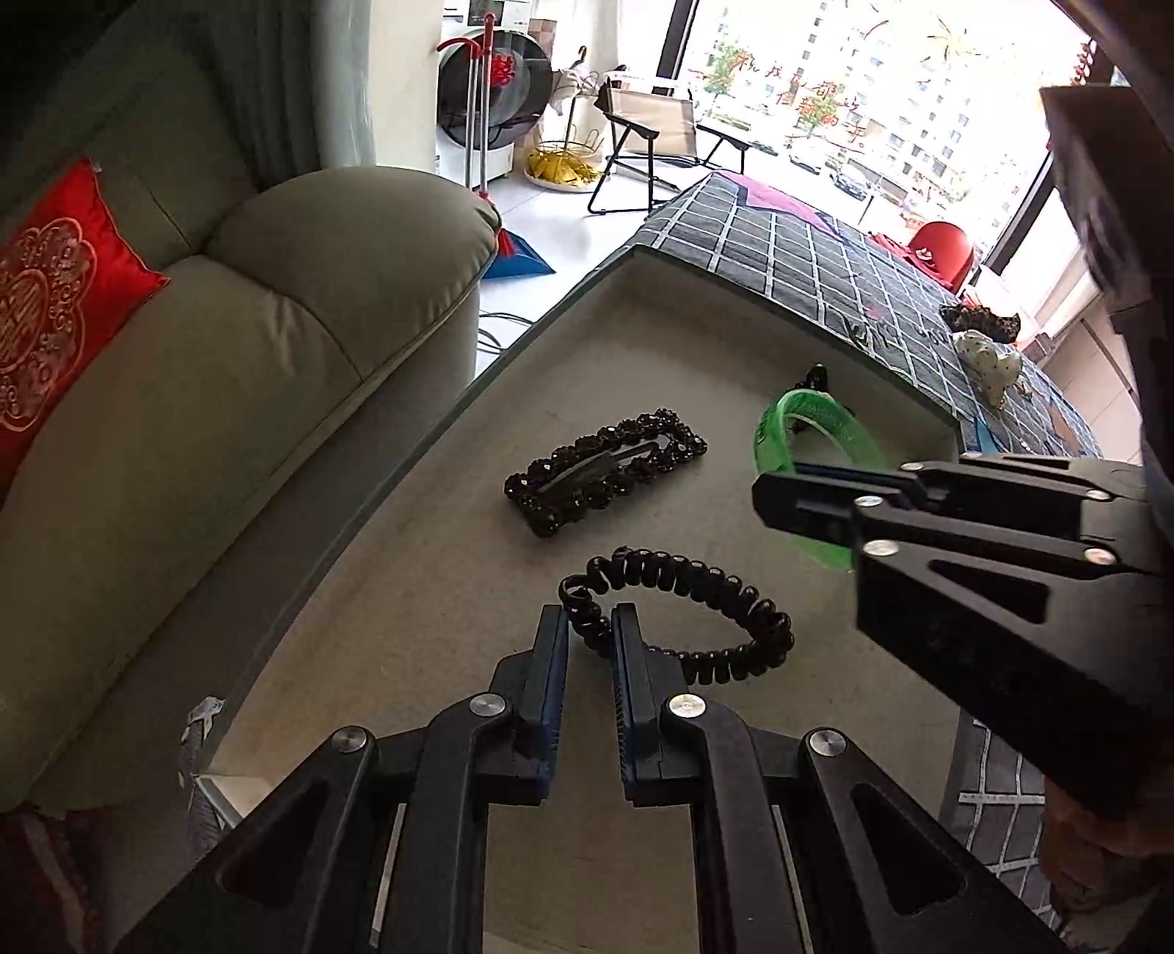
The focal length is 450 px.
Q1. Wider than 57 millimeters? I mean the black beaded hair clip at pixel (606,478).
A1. nope

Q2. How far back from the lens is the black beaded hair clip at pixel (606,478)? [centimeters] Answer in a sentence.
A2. From the lens, the black beaded hair clip at pixel (606,478) is about 16.0 centimeters away.

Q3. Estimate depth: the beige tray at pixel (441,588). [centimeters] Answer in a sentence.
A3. The beige tray at pixel (441,588) is at a depth of 13.7 centimeters.

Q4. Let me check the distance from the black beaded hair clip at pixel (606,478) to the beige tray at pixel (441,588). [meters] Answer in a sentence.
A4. Going straight from the black beaded hair clip at pixel (606,478) to the beige tray at pixel (441,588) covers 0.068 meters.

